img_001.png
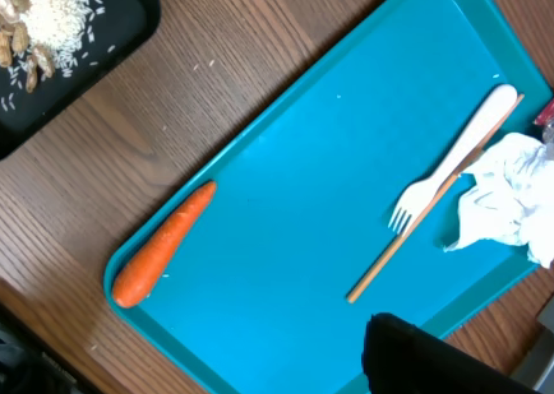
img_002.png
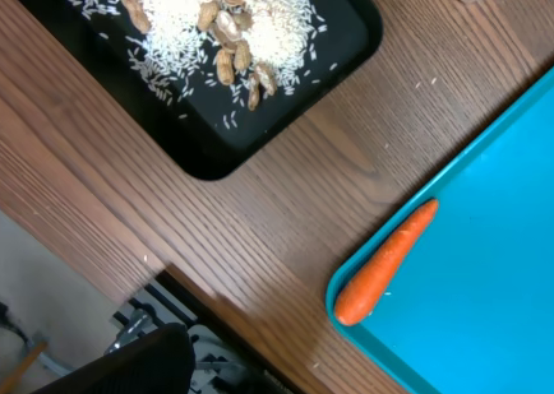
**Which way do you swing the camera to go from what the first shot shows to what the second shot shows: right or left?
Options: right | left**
left

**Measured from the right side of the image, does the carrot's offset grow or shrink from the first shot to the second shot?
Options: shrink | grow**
shrink

